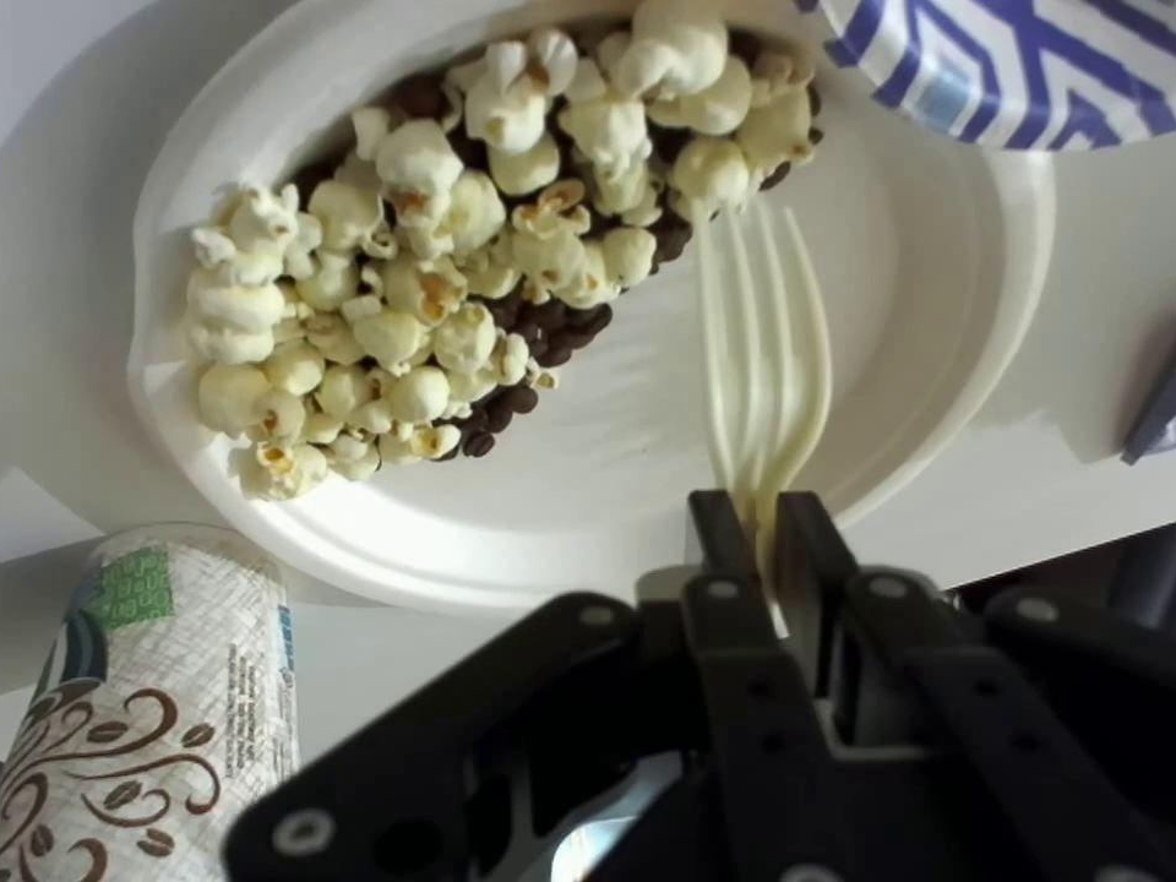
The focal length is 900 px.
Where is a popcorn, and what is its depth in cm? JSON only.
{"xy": [233, 384], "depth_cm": 19.7}
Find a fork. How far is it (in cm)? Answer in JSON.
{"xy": [762, 304], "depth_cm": 17.9}
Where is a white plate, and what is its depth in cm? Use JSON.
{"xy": [522, 524], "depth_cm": 29.3}
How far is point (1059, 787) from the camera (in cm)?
8.0
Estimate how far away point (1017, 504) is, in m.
0.34
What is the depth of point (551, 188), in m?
0.18
